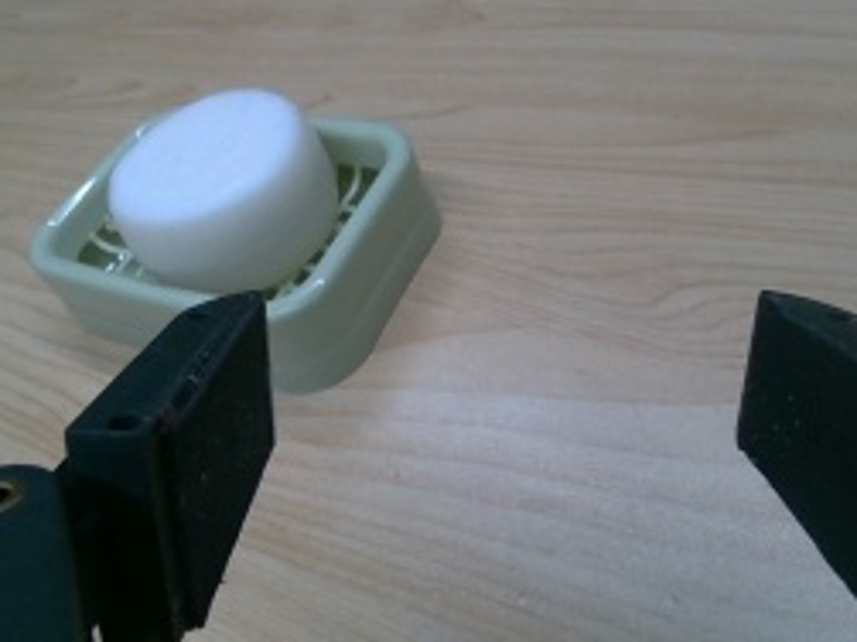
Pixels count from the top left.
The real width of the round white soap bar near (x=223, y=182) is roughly 63 millimeters.
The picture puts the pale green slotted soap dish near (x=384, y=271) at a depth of 222 millimeters.
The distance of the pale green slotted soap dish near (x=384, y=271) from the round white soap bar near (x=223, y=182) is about 52 millimeters.
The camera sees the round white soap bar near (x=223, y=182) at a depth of 208 millimeters.
